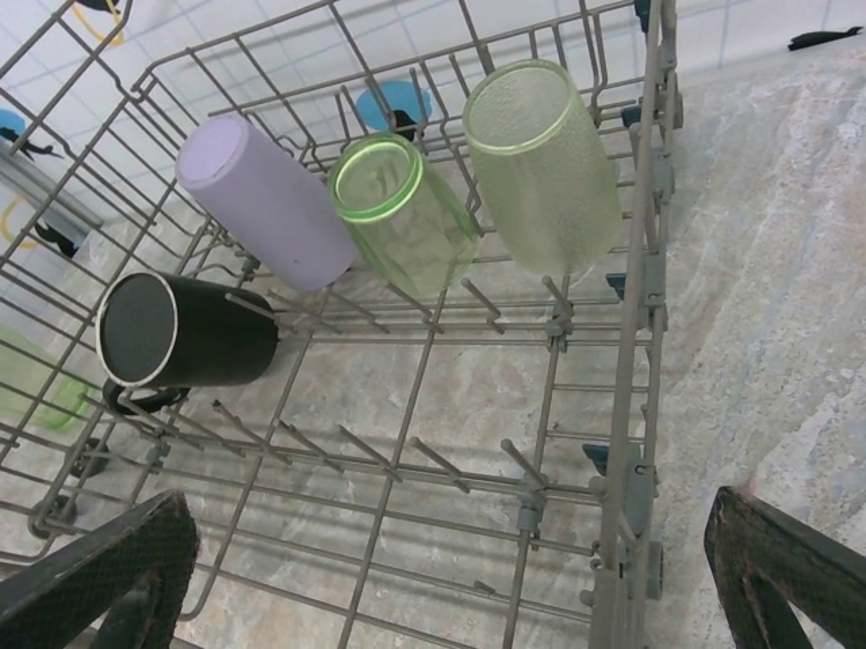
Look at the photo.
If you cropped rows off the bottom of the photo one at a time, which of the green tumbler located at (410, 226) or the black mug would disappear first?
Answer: the black mug
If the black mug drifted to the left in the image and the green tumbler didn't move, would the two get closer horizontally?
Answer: no
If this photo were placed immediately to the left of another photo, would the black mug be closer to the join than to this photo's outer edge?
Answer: no
